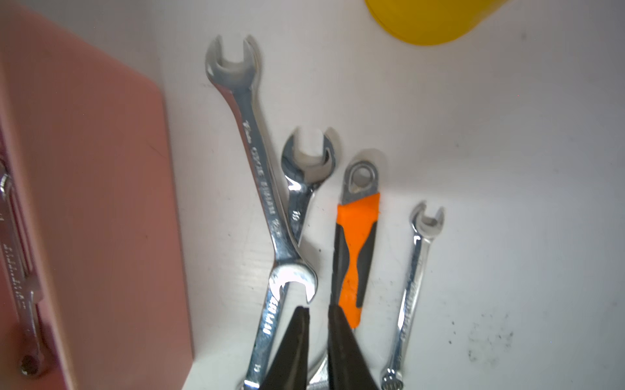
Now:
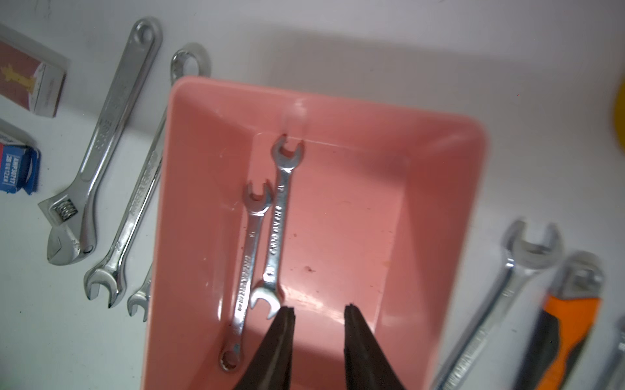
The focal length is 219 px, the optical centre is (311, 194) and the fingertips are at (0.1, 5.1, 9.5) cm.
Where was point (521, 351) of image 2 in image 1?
[327, 269]
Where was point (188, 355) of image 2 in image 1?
out of view
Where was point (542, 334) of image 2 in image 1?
[335, 246]
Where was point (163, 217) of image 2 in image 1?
out of view
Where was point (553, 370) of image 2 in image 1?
[347, 279]
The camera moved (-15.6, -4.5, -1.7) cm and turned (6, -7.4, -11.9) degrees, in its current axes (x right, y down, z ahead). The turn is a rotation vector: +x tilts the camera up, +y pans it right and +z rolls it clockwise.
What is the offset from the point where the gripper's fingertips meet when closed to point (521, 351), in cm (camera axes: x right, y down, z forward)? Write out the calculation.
In image 1: (327, 269)
Lens distortion: small
With the camera's turn undone = (327, 269) rotated by (-6, 7.4, 11.9) degrees = (338, 302)
Disparity in x = 338 − 521 = -183 px
Pixels from centre = 338 − 311 = 27 px
Depth = (focal length × move right − pixels from centre × move ahead) ÷ disparity = (219 × (-15.6) − 27 × (-1.7)) ÷ (-183) = (-3416.4 − (-45.9)) ÷ (-183) = -3370.5 ÷ (-183) = 18.4 cm
Right of the camera ≈ 17.7 cm
Down from the camera ≈ 12.4 cm
Offset = (right, down, depth) − fingertips = (17.7, 12.4, 18.4) − (0.1, 5.1, 9.5) = (17.6, 7.3, 8.9) cm
Would the fingertips close on that exact spot? no
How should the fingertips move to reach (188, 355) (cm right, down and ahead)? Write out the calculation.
In image 1: out of view, so can't triangulate
Depth ≈ 17.4 cm
Right of the camera ≈ -9.8 cm
Down from the camera ≈ 12.0 cm
Offset = (right, down, depth) − fingertips = (-9.8, 12.0, 17.4) − (0.1, 5.1, 9.5) = (-9.9, 6.9, 7.9) cm
Would the fingertips close on that exact spot? no
